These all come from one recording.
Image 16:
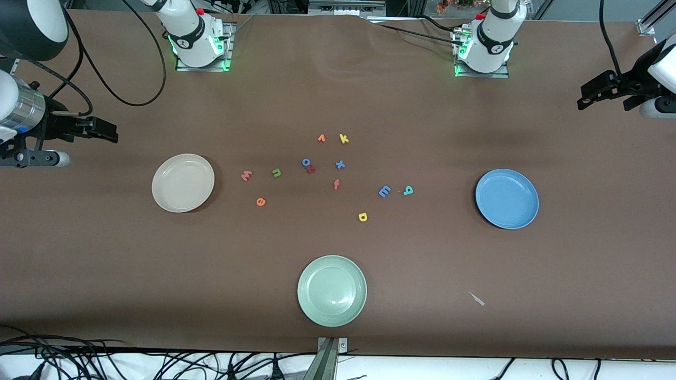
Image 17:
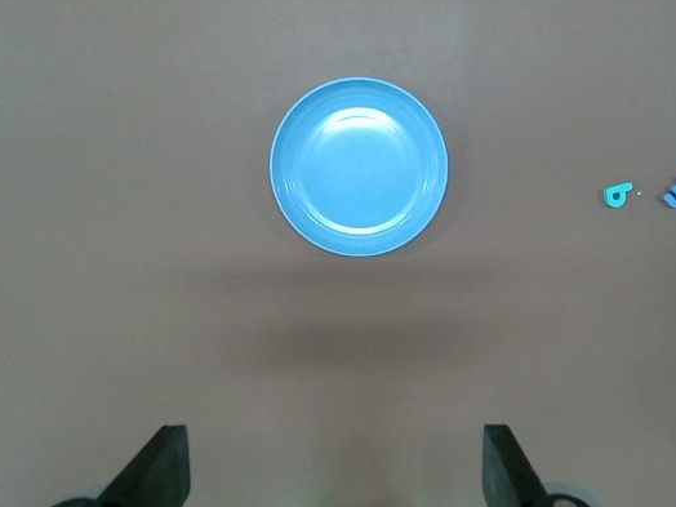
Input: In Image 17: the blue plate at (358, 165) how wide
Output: 19.7 cm
